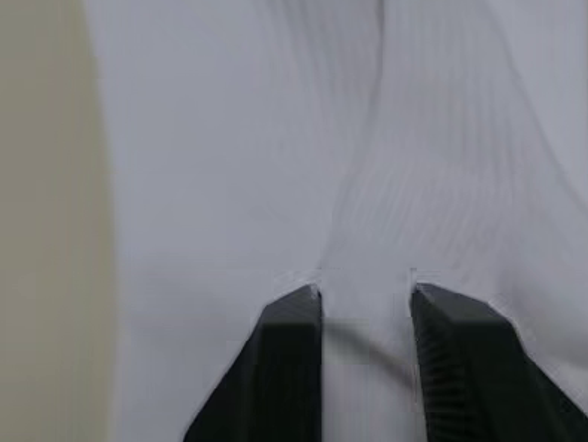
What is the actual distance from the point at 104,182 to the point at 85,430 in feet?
0.16

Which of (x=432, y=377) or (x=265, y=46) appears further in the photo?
(x=265, y=46)

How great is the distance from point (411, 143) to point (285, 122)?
0.03 meters

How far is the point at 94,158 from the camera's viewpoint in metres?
0.13

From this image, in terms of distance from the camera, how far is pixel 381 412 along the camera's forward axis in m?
0.10

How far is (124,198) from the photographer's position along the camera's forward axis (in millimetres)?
125

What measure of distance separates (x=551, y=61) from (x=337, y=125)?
0.09m

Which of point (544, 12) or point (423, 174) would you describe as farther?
point (544, 12)

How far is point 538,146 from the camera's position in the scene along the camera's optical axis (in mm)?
132

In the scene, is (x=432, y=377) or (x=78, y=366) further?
(x=78, y=366)

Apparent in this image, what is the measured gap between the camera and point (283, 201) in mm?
119

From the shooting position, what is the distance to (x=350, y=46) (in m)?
0.15

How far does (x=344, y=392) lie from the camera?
10.0 cm

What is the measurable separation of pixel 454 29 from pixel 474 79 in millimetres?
17

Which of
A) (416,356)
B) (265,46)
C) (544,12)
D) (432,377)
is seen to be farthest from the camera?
(544,12)

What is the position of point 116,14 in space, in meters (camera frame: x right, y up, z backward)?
(-0.043, 0.050, -0.146)

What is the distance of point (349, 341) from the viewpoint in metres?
0.10

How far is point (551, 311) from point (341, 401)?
1.72 inches

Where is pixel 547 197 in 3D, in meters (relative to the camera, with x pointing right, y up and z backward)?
(0.055, 0.005, -0.125)

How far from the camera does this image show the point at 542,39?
0.19m

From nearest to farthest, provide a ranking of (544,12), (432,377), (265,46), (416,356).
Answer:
(432,377)
(416,356)
(265,46)
(544,12)

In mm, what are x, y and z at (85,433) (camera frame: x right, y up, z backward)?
(-37, -38, -105)

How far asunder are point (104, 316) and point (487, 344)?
0.242 ft
